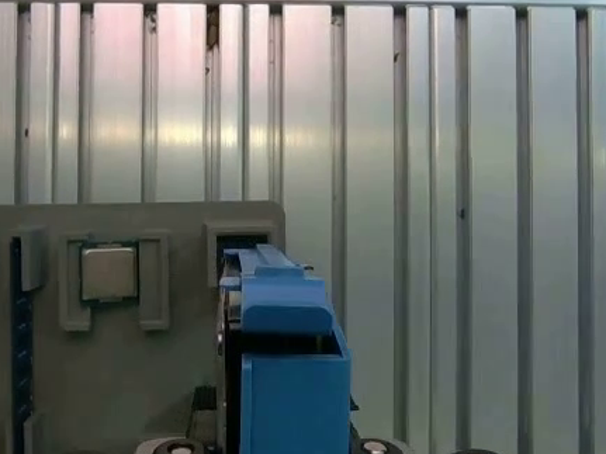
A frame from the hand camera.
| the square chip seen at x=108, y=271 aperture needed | 3.2 centimeters |
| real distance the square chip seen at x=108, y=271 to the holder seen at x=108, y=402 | 8.1 centimeters |
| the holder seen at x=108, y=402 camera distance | 33.8 centimeters |
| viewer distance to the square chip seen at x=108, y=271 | 33.1 centimeters |
